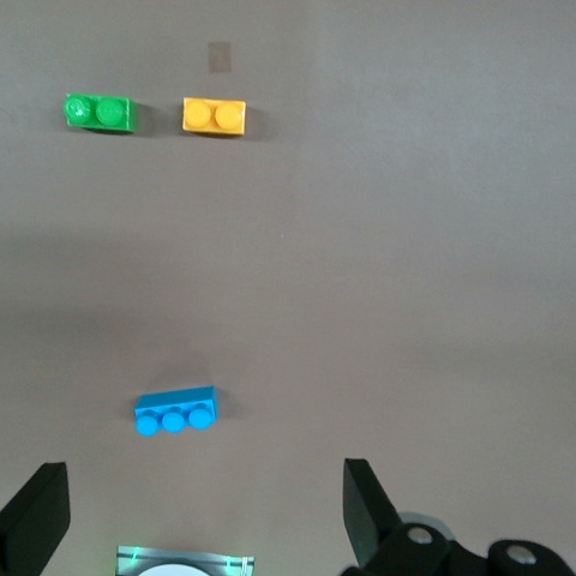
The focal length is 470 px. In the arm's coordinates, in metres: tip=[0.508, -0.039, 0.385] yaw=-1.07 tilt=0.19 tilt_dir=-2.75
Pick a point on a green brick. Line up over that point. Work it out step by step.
Green brick: pixel (97, 112)
Going straight down, the gripper lands at: (235, 254)
Error right in the image ≈ -0.130 m
Error up in the image ≈ 0.152 m
Image right, in the arm's axes = (cos(yaw), sin(yaw)) = (cos(-1.07), sin(-1.07)) = (0.480, -0.877)
Image up, in the arm's axes = (-sin(yaw), cos(yaw)) = (0.877, 0.480)
Move = error right × image right + error up × image up = -0.130 × (0.480, -0.877) + 0.152 × (0.877, 0.480) = (0.071, 0.187) m
New position = tip + move = (0.508, -0.039) + (0.071, 0.187) = (0.579, 0.148) m
Distance to move = √(0.071² + 0.187²) = 0.200 m
Already lined up (within 0.02 m)? 0.200 ≥ 0.02, so no
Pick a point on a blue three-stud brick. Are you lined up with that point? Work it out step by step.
Blue three-stud brick: pixel (175, 412)
Going straight down, the gripper lands at: (235, 254)
Error right in the image ≈ -0.071 m
Error up in the image ≈ -0.176 m
Image right, in the arm's axes = (cos(yaw), sin(yaw)) = (cos(-1.07), sin(-1.07)) = (0.480, -0.877)
Image up, in the arm's axes = (-sin(yaw), cos(yaw)) = (0.877, 0.480)
Move = error right × image right + error up × image up = -0.071 × (0.480, -0.877) + (-0.176) × (0.877, 0.480) = (-0.188, -0.022) m
New position = tip + move = (0.508, -0.039) + (-0.188, -0.022) = (0.320, -0.061) m
Distance to move = √((-0.188)² + (-0.022)²) = 0.189 m
Lined up (within 0.02 m)? 0.189 ≥ 0.02, so no
